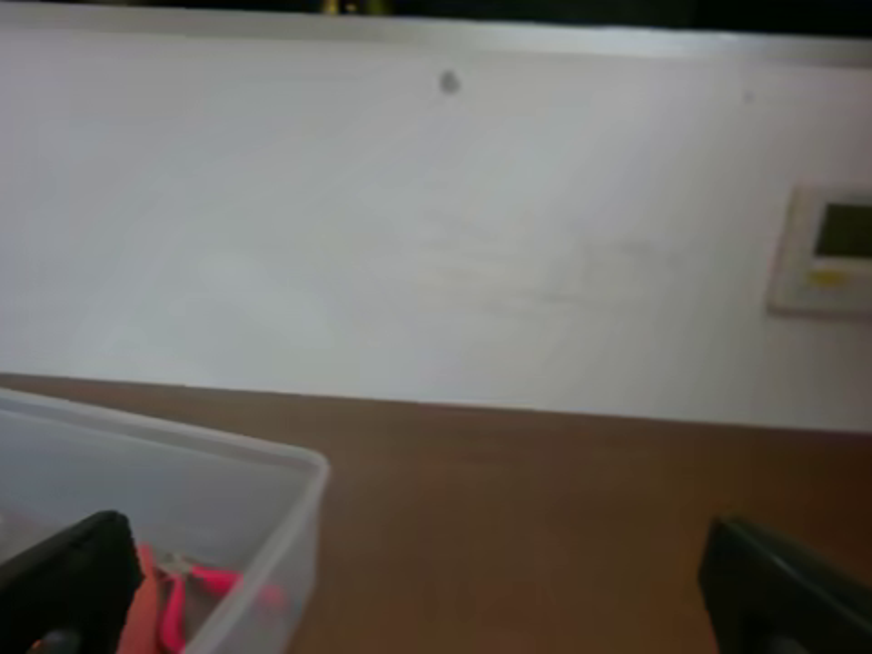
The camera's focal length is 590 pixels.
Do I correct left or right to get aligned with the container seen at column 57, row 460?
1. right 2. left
2. left

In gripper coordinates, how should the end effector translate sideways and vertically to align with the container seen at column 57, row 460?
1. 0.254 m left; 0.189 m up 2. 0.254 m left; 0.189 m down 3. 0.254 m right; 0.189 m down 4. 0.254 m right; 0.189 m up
2. 0.254 m left; 0.189 m down

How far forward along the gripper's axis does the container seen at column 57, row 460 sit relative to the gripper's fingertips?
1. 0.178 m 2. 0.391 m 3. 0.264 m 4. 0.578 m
3. 0.264 m

